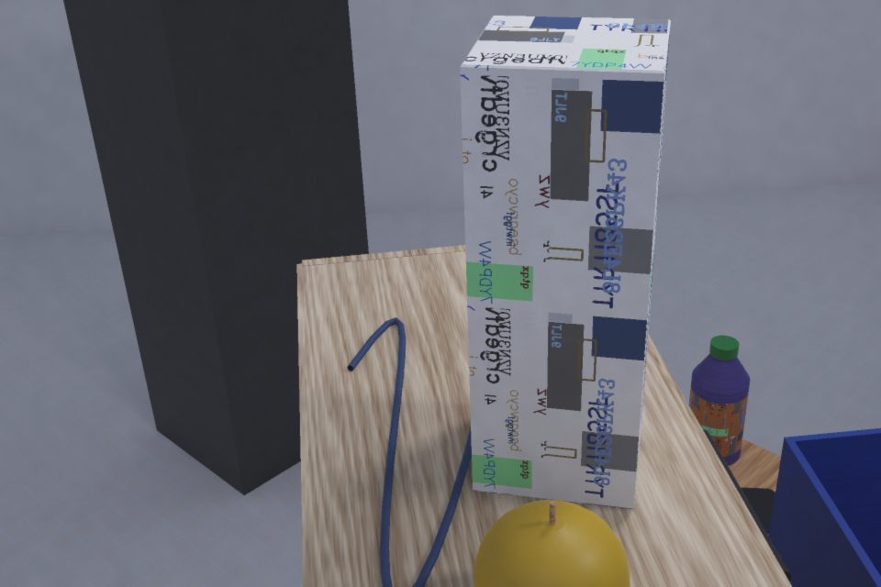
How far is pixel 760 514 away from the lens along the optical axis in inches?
43.20

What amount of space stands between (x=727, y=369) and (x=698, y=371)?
0.109 feet

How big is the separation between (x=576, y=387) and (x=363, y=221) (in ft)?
6.806

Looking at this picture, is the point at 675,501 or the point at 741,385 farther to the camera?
the point at 741,385

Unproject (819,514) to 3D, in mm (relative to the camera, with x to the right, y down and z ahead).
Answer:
(294, 171, 811)

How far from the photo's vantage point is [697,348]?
3.010 metres

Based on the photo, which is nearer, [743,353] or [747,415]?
[747,415]

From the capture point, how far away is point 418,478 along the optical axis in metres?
0.517

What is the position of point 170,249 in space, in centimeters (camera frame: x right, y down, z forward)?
(-59.3, -9.8, 229.7)

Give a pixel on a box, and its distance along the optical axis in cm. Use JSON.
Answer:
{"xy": [561, 249], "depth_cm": 43.1}

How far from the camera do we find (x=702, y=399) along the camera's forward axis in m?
1.143

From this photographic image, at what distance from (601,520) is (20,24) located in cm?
351.0

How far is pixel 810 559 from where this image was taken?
836 mm

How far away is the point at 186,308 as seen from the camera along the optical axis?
92.65 inches

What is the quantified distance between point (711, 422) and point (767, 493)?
0.310 ft

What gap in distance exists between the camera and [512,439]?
0.486 m

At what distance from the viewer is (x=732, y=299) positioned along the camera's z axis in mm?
3242

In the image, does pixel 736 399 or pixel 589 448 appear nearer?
pixel 589 448
